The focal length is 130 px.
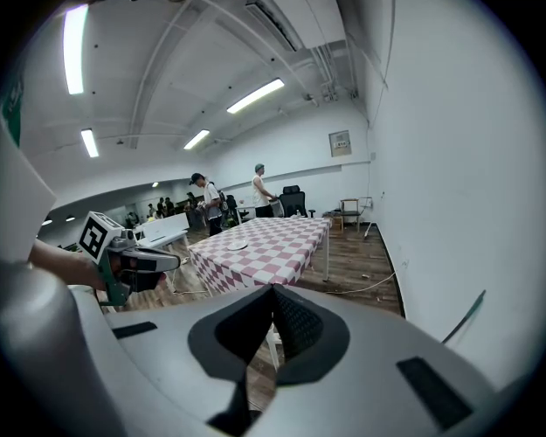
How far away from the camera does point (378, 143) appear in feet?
5.506

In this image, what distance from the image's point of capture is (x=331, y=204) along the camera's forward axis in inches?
120.43

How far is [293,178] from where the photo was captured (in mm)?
3413

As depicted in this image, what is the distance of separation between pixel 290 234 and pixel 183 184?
570.2cm

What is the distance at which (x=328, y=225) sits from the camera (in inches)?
45.71

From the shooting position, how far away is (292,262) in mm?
641

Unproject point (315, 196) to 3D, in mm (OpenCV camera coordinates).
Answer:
(1082, -565, 3223)

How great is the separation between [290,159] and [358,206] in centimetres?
204.0

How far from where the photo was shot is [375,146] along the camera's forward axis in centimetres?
195.8

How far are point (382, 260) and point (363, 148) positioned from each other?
2.294m

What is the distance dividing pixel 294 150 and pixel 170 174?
13.446 ft

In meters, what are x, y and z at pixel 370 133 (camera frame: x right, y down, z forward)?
(2.037, -1.791, 2.100)

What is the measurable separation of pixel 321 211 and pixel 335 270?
1939 mm

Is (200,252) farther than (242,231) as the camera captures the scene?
No

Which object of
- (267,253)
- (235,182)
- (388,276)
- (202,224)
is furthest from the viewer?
(202,224)

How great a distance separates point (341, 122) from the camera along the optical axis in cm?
239.3

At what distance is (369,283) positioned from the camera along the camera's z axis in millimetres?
1166

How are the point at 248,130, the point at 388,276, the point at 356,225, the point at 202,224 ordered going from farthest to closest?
the point at 202,224
the point at 248,130
the point at 356,225
the point at 388,276

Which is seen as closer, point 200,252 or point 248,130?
point 200,252

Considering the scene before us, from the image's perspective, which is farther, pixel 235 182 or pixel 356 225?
pixel 235 182

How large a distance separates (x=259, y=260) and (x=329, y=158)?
2975 millimetres

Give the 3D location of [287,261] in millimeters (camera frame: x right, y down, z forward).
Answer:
(76, 221, 653)

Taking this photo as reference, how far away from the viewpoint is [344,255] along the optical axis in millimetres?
1810
